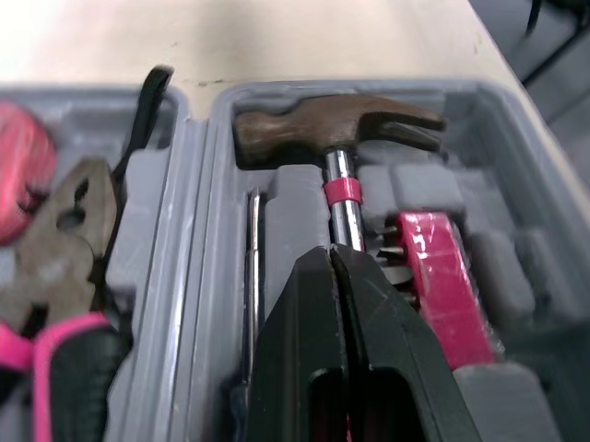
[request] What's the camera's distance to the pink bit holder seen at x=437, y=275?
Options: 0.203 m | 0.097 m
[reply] 0.097 m
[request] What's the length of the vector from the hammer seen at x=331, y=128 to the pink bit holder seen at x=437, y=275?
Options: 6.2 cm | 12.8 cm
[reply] 6.2 cm
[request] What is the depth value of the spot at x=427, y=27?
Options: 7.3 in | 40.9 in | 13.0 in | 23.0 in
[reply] 7.3 in
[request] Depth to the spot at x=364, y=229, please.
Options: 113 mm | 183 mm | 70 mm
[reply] 113 mm
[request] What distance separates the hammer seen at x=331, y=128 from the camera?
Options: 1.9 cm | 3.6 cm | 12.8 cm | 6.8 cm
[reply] 12.8 cm
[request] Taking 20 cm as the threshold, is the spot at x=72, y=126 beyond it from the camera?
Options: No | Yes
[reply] No
